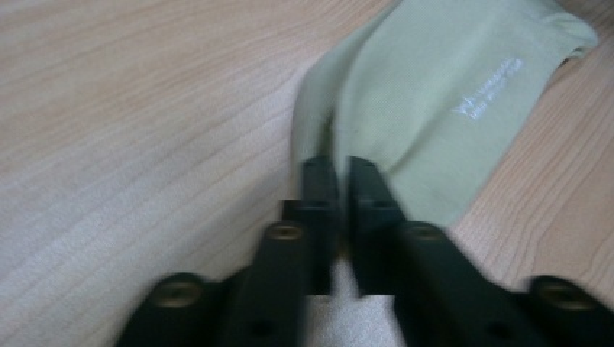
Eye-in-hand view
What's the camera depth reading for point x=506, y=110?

13.5 cm

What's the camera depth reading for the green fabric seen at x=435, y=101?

12.3 cm

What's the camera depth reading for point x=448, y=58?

13.4 cm

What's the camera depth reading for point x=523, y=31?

15.6 cm

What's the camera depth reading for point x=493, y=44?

14.5 cm

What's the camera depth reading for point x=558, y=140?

14.9 cm

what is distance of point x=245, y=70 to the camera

12.8 cm

